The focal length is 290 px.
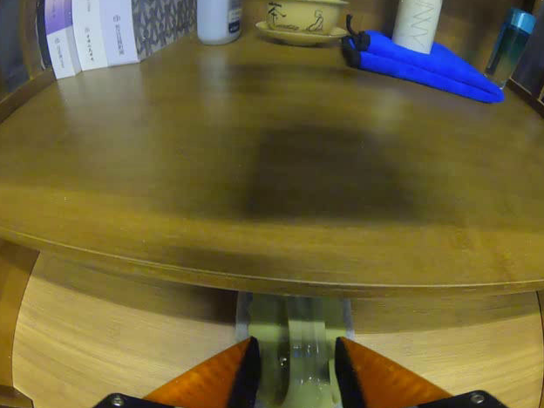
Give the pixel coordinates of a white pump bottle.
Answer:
(421,0)

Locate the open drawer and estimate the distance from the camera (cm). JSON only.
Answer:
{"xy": [113, 333], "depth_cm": 16.3}

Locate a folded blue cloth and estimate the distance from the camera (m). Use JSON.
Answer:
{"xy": [423, 64], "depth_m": 0.176}

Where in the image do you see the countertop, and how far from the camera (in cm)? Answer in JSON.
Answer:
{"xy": [288, 185], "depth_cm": 10.4}

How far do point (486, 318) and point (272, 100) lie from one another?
0.244m

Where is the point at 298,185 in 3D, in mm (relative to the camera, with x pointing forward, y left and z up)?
(104, -10, 8)

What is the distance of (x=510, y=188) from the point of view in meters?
0.111

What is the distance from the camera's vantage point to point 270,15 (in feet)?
0.654

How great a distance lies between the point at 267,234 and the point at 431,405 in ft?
0.271

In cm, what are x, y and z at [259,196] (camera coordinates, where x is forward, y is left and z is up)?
(10.0, 0.4, 0.3)

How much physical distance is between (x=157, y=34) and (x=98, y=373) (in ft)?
1.064

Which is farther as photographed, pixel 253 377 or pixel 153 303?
pixel 153 303

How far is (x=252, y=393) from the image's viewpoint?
0.097m

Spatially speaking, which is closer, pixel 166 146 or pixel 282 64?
pixel 166 146

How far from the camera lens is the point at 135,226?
90mm

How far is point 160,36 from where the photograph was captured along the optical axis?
0.691 ft

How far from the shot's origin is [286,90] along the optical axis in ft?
0.509

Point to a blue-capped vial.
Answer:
[510, 45]

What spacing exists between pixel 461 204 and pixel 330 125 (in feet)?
0.241

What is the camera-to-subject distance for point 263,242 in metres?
0.087

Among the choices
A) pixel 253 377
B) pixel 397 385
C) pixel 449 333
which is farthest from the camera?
pixel 449 333

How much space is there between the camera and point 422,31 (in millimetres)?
200
